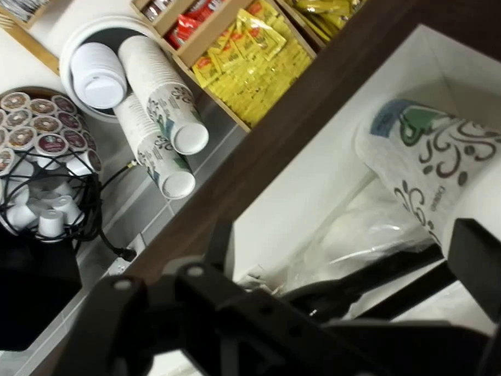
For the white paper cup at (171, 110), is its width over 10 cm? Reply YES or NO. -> NO
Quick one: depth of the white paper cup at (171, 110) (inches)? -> 25
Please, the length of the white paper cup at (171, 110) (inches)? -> 5
